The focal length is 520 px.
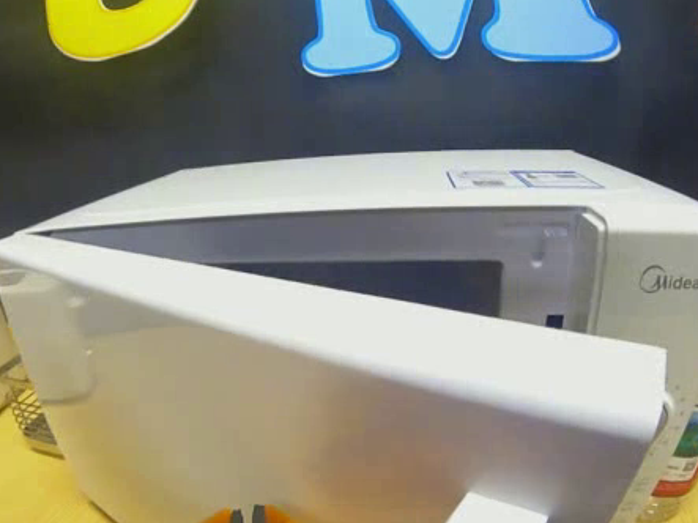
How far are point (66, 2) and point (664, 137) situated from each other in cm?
79.6

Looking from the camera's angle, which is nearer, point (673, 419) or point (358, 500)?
point (358, 500)

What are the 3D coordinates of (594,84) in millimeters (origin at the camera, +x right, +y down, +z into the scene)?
(269, -219, 479)

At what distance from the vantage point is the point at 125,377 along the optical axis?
18.1cm

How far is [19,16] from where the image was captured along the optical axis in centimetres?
59.9

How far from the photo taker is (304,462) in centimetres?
13.3

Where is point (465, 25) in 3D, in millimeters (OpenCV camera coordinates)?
(135, -289, 494)

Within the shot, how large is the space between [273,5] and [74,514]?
628 mm

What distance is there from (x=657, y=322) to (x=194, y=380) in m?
0.19

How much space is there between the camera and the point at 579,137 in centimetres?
50.2

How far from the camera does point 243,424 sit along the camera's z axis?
0.471 ft

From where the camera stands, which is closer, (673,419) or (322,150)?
(673,419)

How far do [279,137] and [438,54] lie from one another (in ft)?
0.71

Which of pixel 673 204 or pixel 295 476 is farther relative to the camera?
pixel 673 204

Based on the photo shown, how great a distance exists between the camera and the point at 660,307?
0.619 ft

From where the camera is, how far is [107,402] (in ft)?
0.66

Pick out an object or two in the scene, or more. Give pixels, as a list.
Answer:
- small glass container (27, 404)
- white microwave (492, 243)

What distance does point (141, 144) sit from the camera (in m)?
0.63
